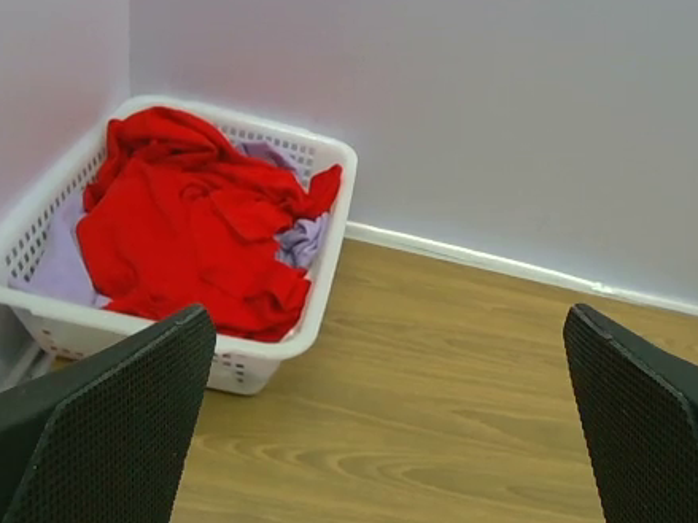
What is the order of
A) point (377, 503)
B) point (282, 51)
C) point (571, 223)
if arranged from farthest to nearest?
point (571, 223) → point (282, 51) → point (377, 503)

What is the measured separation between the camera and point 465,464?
1.821 ft

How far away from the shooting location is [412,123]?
28.12 inches

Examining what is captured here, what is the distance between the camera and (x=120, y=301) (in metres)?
0.520

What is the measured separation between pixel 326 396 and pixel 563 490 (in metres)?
0.232

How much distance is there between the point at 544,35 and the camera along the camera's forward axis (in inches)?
24.83

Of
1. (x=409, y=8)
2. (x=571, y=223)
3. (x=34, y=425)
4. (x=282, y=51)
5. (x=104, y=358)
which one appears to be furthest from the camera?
(x=571, y=223)

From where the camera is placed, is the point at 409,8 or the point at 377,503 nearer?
the point at 377,503

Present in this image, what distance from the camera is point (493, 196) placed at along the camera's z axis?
75.8 centimetres

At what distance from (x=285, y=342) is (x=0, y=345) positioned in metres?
0.260

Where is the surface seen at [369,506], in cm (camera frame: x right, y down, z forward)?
(1.8, 19.8, 51.0)

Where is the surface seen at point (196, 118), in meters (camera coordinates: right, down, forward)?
(-0.159, -0.151, 0.669)

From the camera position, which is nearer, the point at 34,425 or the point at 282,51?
the point at 34,425

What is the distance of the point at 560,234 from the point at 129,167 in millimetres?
511

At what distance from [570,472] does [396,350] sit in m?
0.205

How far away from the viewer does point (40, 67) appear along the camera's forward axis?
536mm

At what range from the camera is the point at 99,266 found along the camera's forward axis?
53.9 centimetres

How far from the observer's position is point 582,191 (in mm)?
738

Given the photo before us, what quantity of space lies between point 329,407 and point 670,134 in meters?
0.486

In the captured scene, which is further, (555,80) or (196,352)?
(555,80)

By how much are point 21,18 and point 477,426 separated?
1.698 ft

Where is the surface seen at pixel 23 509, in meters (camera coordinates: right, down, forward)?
(-0.041, 0.031, 0.083)

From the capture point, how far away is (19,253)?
0.530 metres
